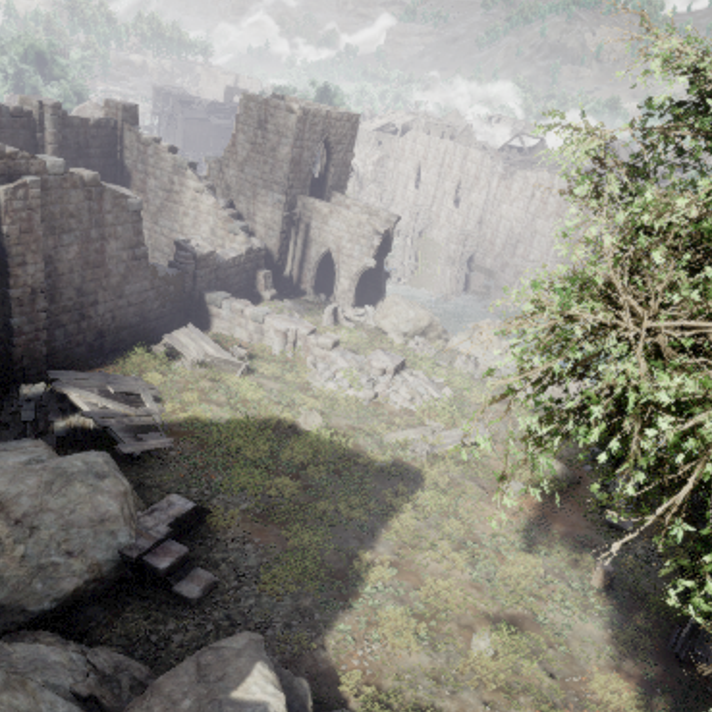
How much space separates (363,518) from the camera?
1629cm

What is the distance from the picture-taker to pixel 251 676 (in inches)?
375

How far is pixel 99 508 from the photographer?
1317 cm

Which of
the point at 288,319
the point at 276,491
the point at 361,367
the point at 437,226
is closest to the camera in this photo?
the point at 276,491

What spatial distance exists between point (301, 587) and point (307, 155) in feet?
92.1

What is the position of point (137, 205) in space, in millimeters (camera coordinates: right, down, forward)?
(-8201, -5505, 23894)

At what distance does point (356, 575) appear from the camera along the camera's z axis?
1431 centimetres

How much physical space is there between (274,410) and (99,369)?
22.9 feet

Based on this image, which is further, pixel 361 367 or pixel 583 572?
pixel 361 367

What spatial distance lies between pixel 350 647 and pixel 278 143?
1158 inches

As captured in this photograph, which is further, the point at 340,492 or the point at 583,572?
the point at 340,492

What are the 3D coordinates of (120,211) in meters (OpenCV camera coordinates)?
(-8.64, -5.16, 23.29)

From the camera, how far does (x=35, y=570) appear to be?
11.8 meters

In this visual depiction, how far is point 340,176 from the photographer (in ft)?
130

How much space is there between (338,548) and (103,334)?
1438 centimetres

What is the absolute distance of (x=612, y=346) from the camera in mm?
4934

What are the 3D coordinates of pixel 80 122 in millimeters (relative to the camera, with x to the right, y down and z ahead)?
(-13644, -11305, 31864)

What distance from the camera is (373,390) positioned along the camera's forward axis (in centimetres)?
2407

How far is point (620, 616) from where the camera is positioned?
562 inches

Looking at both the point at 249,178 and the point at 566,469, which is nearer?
the point at 566,469

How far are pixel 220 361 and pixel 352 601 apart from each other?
43.9 feet

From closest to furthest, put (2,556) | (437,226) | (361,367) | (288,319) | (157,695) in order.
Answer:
(157,695) < (2,556) < (361,367) < (288,319) < (437,226)

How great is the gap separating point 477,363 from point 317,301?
11.5 metres
